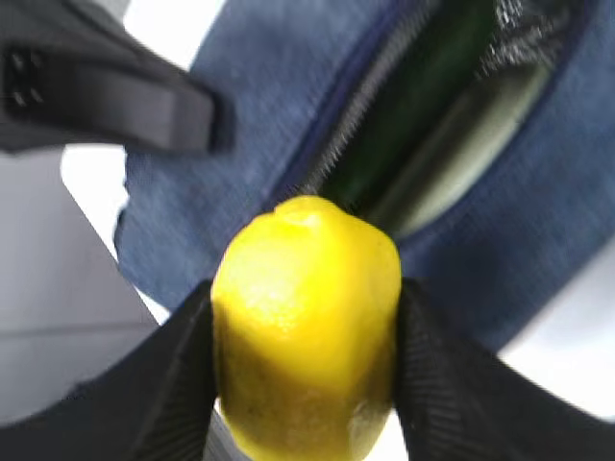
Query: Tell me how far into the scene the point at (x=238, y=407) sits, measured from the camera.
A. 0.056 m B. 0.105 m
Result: B. 0.105 m
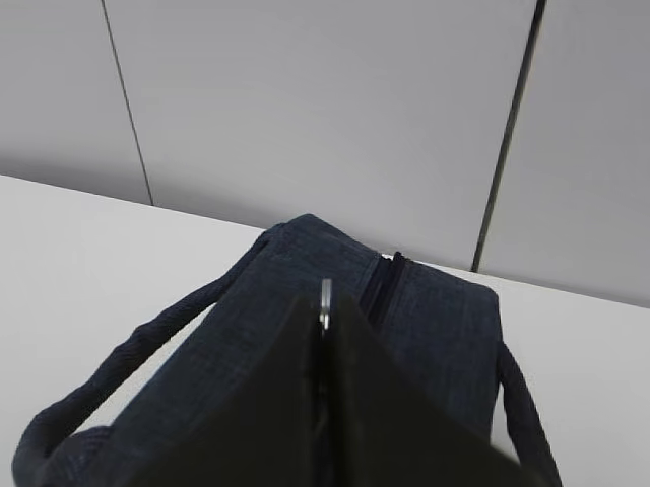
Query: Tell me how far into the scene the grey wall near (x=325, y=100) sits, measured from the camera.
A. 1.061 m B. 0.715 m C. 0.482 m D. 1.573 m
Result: C. 0.482 m
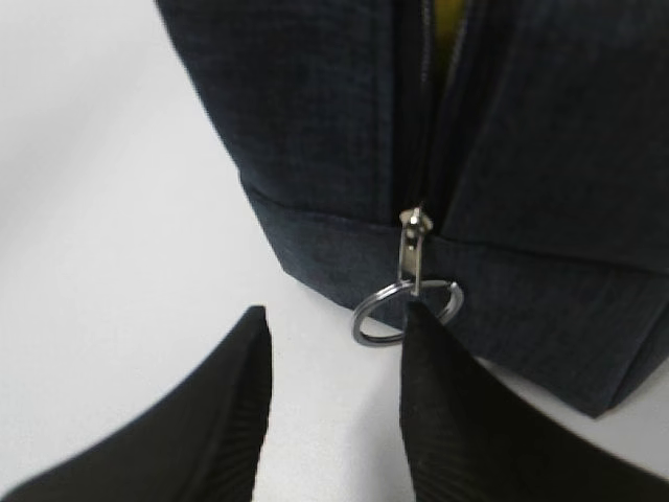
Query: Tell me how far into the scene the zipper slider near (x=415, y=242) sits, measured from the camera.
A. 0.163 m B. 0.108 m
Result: B. 0.108 m
